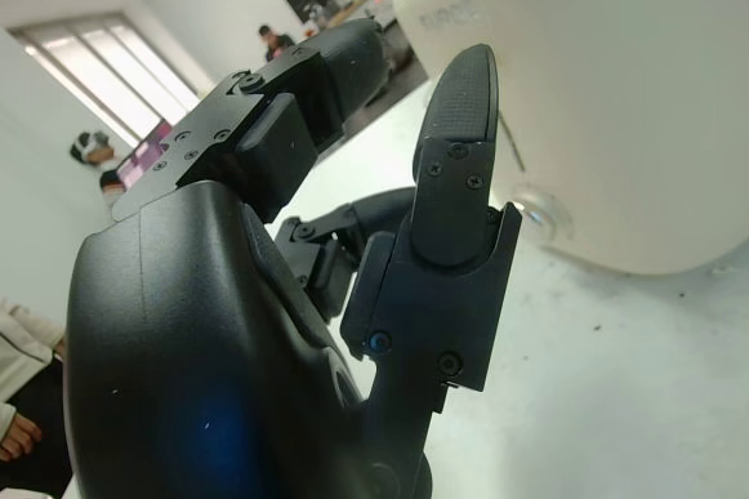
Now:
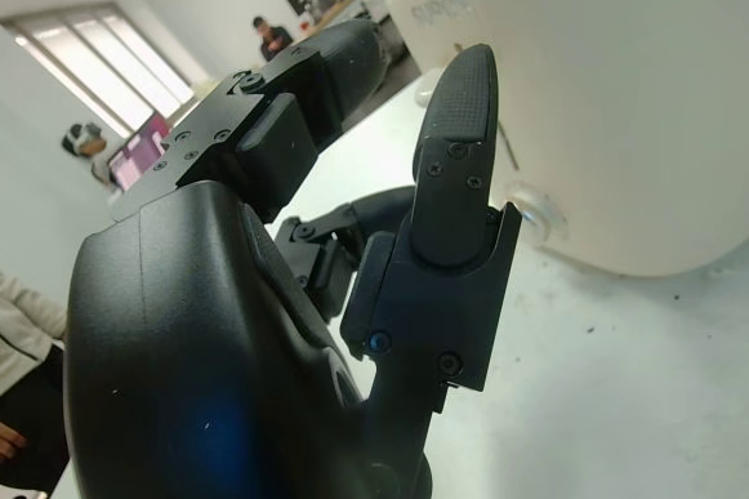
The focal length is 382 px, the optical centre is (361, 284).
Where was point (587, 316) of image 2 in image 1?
[594, 314]
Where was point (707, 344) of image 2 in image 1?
[711, 341]
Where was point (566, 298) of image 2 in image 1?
[572, 297]
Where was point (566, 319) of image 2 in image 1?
[573, 317]
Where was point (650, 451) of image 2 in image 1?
[657, 445]
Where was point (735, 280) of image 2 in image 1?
[739, 278]
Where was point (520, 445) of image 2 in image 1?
[528, 441]
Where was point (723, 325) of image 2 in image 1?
[728, 322]
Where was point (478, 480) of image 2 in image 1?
[488, 475]
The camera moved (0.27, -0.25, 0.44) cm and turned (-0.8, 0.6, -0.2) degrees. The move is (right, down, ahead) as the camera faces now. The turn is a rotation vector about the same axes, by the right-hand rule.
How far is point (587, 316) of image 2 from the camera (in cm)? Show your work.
Same point in image 1: (594, 314)
Lens distortion: small
Corrected for the turn = (594, 314) rotated by (0.8, -0.6, 0.2) degrees = (588, 309)
Parallax in y = 309 - 316 = -7 px, too small to triangulate
Depth: about 17.6 cm
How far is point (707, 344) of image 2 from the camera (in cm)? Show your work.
Same point in image 1: (711, 341)
Lens distortion: small
Corrected for the turn = (711, 341) rotated by (0.8, -0.6, 0.2) degrees = (703, 336)
Parallax in y = 336 - 344 = -8 px, too small to triangulate
Depth: about 14.1 cm
